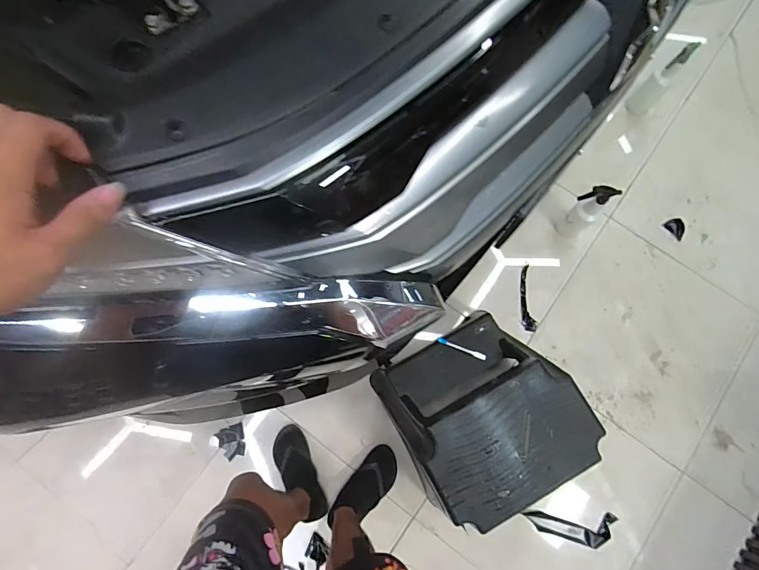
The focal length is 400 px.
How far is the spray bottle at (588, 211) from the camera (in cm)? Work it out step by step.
Endpoints: (610, 186), (561, 236)
Actual size ≈ 22.1 cm
Size in the image = √((610 - 561)² + (236 - 186)²) = 70 px
Distance from the camera = focal length · actual size / size in the image = 400 · 22.1 / 70 = 126.3 cm
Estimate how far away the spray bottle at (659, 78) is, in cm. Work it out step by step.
Endpoints: (629, 112), (700, 42)
Actual size ≈ 34.3 cm
Size in the image = √((700 - 629)² + (112 - 42)²) = 100 px
Distance from the camera = focal length · actual size / size in the image = 400 · 34.3 / 100 = 137.2 cm
